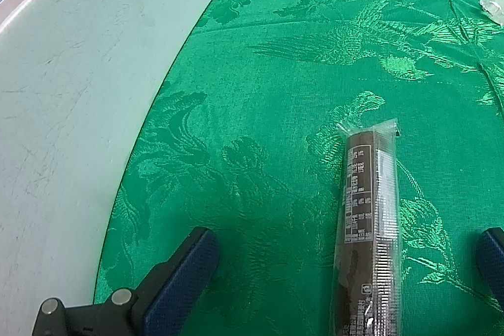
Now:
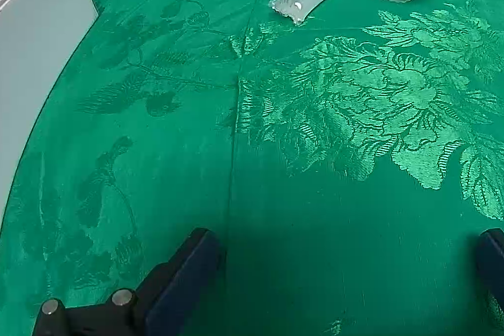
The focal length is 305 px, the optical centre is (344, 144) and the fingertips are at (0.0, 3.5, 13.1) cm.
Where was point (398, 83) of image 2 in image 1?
out of view
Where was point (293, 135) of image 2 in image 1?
out of view
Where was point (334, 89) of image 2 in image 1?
out of view
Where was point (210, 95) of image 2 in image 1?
[458, 72]
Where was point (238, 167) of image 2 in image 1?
out of view
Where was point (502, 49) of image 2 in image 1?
out of view
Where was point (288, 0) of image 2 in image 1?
[495, 4]
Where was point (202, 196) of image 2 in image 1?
[492, 160]
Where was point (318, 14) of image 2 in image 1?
out of view
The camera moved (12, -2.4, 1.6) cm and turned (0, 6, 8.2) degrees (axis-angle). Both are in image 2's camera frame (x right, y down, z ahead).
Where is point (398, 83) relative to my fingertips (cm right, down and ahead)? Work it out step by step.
In image 1: out of view, so can't triangulate
Depth: about 16.6 cm
Right of the camera = (x - centre x) * depth / focal length = (398 - 344) * 16.6 / 305 = 2.9 cm
Down from the camera = (y - centre y) * depth / focal length = (83 - 144) * 16.6 / 305 = -3.3 cm
Offset = (right, down, depth) - fingertips = (2.9, -3.3, 16.6) - (0.0, 3.5, 13.1) = (2.9, -6.8, 3.5) cm
Between the fingers? no
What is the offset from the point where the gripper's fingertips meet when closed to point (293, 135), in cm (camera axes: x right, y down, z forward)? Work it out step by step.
In image 1: out of view, so can't triangulate
Depth: about 14.6 cm
Right of the camera = (x - centre x) * depth / focal length = (293 - 344) * 14.6 / 305 = -2.4 cm
Down from the camera = (y - centre y) * depth / focal length = (135 - 144) * 14.6 / 305 = -0.4 cm
Offset = (right, down, depth) - fingertips = (-2.4, -0.4, 14.6) - (0.0, 3.5, 13.1) = (-2.4, -3.9, 1.5) cm
Between the fingers? no
